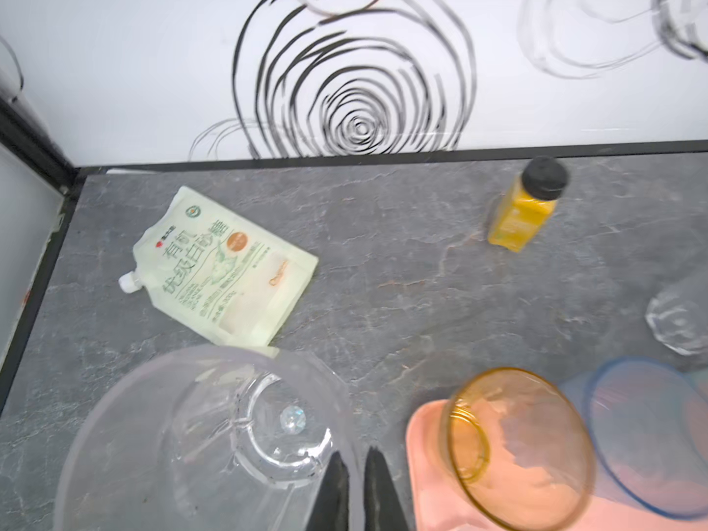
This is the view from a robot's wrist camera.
- Jaw opening for the yellow bottle at (x=529, y=202)?
- 1.8 in.
